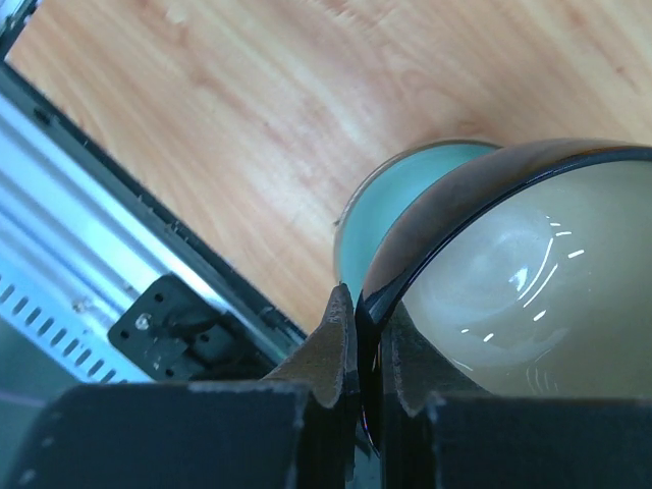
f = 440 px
I'd like the distance from the camera to the spot at pixel (182, 133). Answer in a sentence.
Measured from the camera, the spot at pixel (182, 133) is 28.1 cm away.

Give me the direct distance from the spot at pixel (322, 248) to the spot at pixel (194, 151). Answer in a sentence.
A string stretched from the spot at pixel (322, 248) to the spot at pixel (194, 151) would measure 9.9 cm.

Distance between the spot at pixel (61, 94) and the spot at pixel (182, 133) please
Answer in a sentence.
The straight-line distance between the spot at pixel (61, 94) and the spot at pixel (182, 133) is 7.8 cm.

Distance of the spot at pixel (194, 151) from the lens? Answer in a sentence.
The picture puts the spot at pixel (194, 151) at a depth of 28.3 cm.

Estimate the distance that separates the spot at pixel (167, 93) and the spot at pixel (404, 43). Answer in a sentence.
A straight line from the spot at pixel (167, 93) to the spot at pixel (404, 43) would be 14.4 cm long.

What depth would a depth sensor at the camera report for the spot at pixel (404, 43)? Answer in a sentence.
The camera sees the spot at pixel (404, 43) at a depth of 24.4 cm.

If I'm looking through this camera, how far away is the spot at pixel (5, 214)? Answer in a sentence.
In this image, the depth of the spot at pixel (5, 214) is roughly 31.4 cm.

